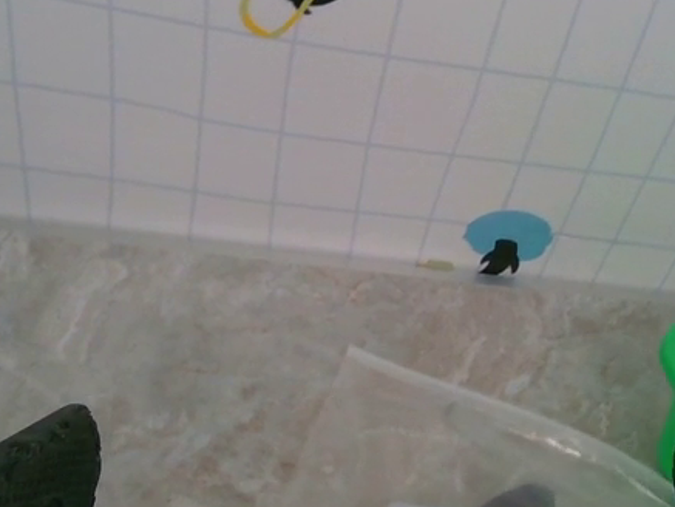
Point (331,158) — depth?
about 54.3 centimetres
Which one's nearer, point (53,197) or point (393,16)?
point (393,16)
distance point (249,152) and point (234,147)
about 1.4 centimetres
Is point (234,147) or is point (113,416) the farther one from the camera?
point (234,147)
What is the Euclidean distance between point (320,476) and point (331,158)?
about 27.4 centimetres
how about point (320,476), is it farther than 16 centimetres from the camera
yes
